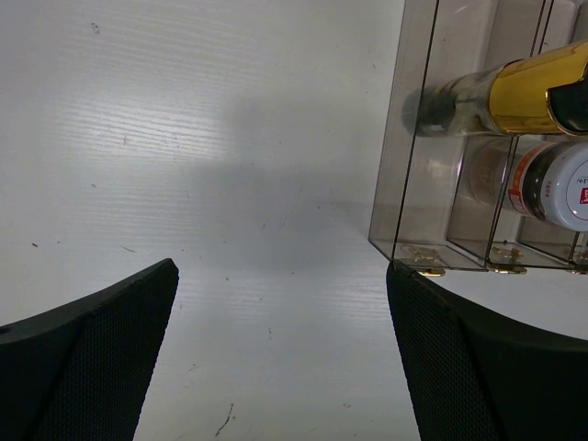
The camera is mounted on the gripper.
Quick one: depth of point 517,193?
Point 517,193 appears at a camera distance of 0.275 metres.

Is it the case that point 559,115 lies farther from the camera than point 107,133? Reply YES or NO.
NO.

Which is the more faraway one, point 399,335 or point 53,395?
Given point 399,335 and point 53,395, the farther one from the lens is point 399,335.

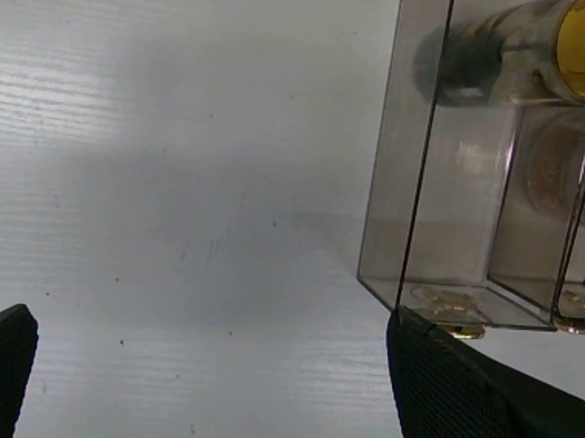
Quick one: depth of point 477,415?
Point 477,415 appears at a camera distance of 0.094 metres.

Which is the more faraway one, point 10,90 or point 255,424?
Given point 10,90 and point 255,424, the farther one from the lens is point 255,424.

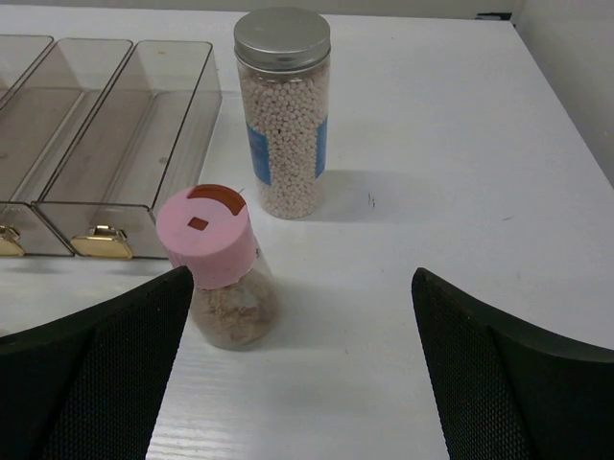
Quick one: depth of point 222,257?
Point 222,257 appears at a camera distance of 0.181 metres.

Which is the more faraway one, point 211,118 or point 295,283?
Given point 211,118 and point 295,283, the farther one from the lens is point 211,118.

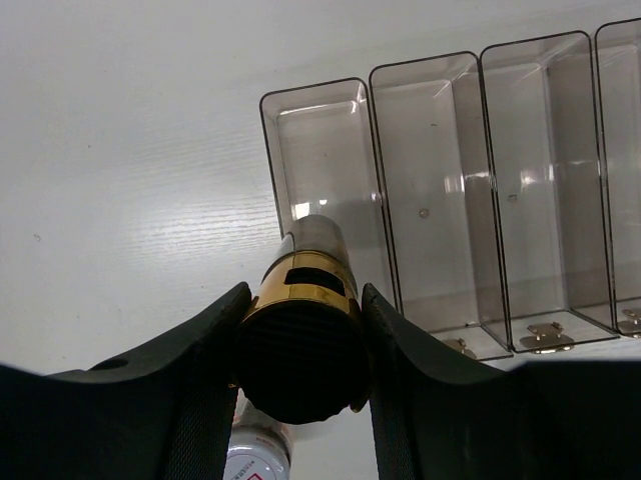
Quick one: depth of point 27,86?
Point 27,86 appears at a camera distance of 0.344 metres.

